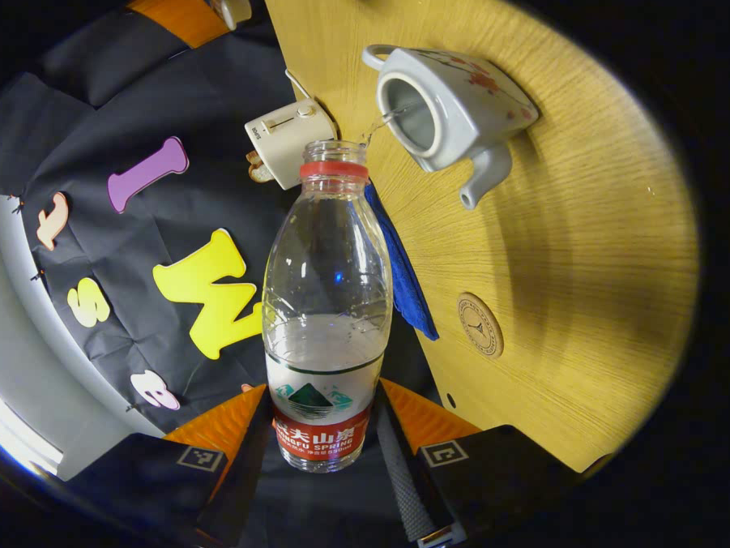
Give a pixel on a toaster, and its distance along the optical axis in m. (288, 134), 0.339m
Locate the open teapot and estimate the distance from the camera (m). (448, 102), 0.071m
